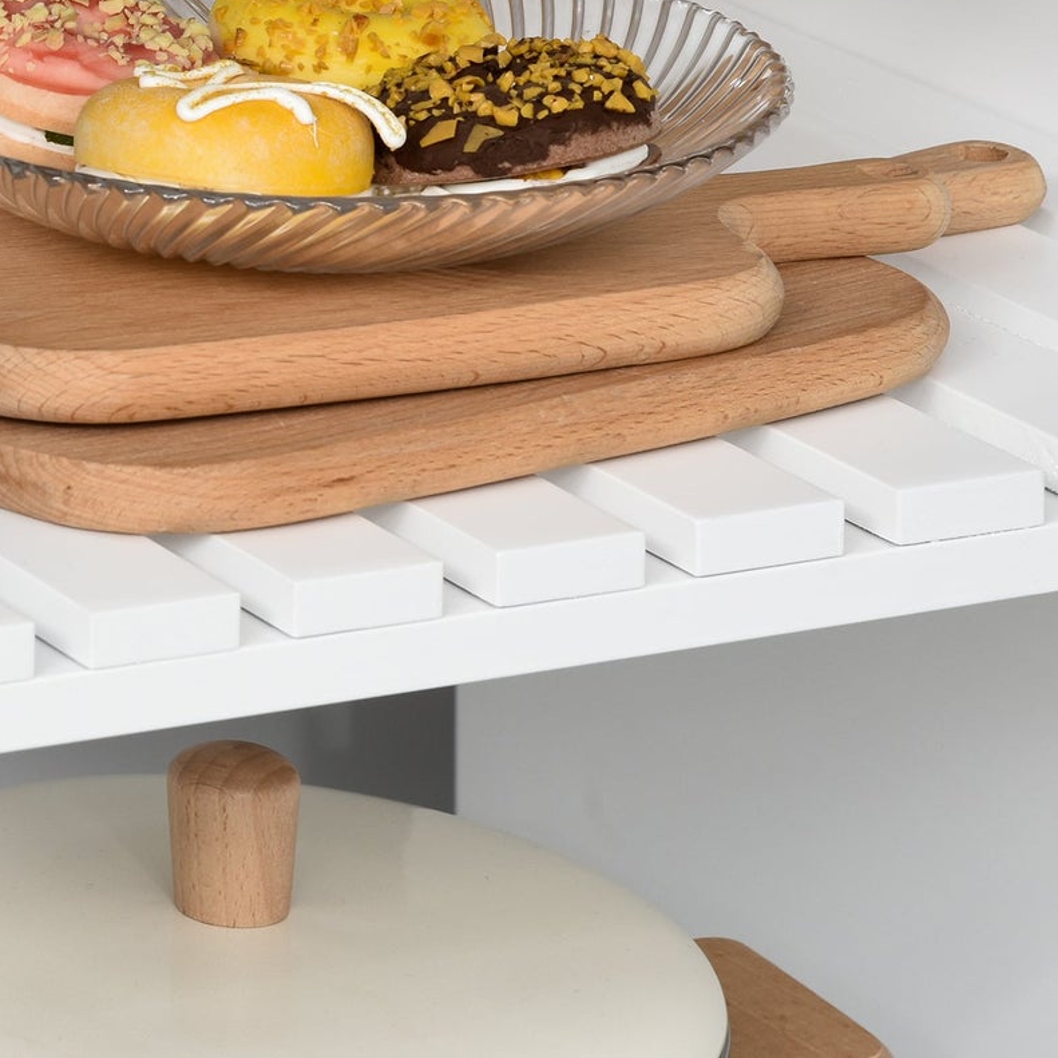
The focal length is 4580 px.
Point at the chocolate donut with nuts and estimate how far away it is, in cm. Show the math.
Position in the image: (515, 110)
Edge pixels: (379, 149), (650, 86)
Size in pixels = √((650 - 379)² + (149 - 86)²) = 278 px
Actual size ≈ 7.1 cm
Depth = focal length · actual size / size in pixels = 4580 · 7.1 / 278 = 117.0 cm
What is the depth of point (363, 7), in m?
1.239
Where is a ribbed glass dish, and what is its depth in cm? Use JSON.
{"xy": [341, 229], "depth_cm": 113.3}
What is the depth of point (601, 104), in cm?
116.7
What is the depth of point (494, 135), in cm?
115.7
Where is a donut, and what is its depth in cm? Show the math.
Position in the image: (225, 141)
Edge pixels: (79, 129), (372, 153)
Size in pixels = √((372 - 79)² + (153 - 129)²) = 294 px
Actual size ≈ 7.4 cm
Depth = focal length · actual size / size in pixels = 4580 · 7.4 / 294 = 115.3 cm
